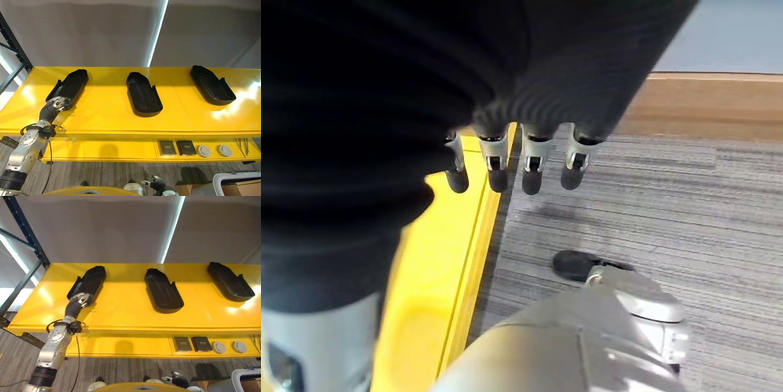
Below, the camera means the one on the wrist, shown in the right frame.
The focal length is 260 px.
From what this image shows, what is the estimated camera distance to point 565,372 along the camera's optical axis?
0.436 ft

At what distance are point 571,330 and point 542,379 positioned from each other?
0.049m

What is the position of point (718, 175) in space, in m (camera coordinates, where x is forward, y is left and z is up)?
(0.559, -0.449, 0.073)

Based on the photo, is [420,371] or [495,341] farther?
[420,371]

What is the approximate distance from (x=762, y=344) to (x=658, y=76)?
54.5cm

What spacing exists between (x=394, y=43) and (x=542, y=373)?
0.145 meters

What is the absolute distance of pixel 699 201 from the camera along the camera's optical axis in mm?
552

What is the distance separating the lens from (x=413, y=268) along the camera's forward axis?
43.5 centimetres

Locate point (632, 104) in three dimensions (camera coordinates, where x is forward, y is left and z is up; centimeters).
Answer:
(52.3, -24.6, 21.3)

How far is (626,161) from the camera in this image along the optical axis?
0.608m

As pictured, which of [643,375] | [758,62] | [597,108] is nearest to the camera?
[597,108]

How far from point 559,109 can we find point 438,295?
0.387m

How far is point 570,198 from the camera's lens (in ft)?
2.040

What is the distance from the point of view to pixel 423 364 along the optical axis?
1.285ft

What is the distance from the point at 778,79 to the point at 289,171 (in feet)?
1.947

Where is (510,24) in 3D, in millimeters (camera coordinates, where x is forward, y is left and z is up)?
(52, 0, 37)

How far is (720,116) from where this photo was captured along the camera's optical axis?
1.640 ft

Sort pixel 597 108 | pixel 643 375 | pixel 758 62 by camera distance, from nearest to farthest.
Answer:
pixel 597 108, pixel 643 375, pixel 758 62

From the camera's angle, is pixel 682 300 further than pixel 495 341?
Yes

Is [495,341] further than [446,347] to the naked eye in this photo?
No

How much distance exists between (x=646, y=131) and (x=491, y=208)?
42.5cm

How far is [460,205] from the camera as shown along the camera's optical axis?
436mm

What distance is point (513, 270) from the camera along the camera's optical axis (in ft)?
2.030
